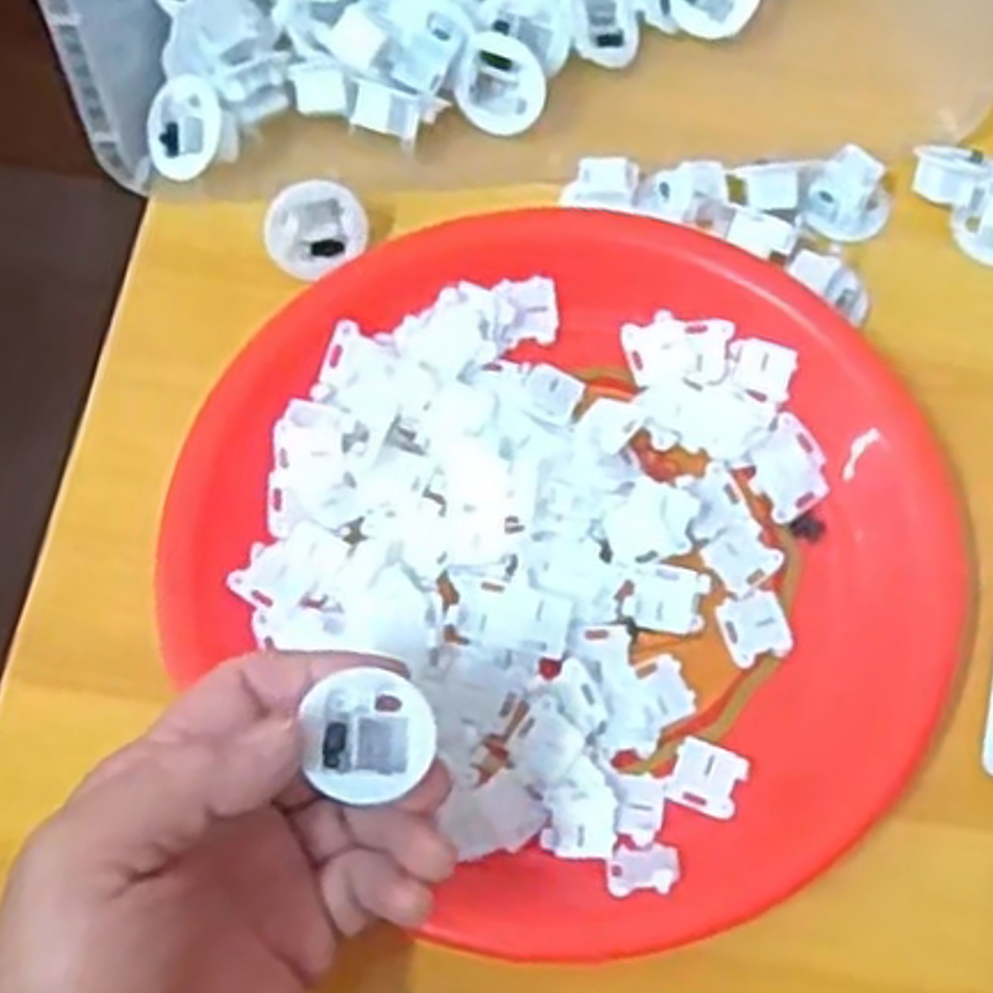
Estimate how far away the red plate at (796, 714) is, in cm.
43.5
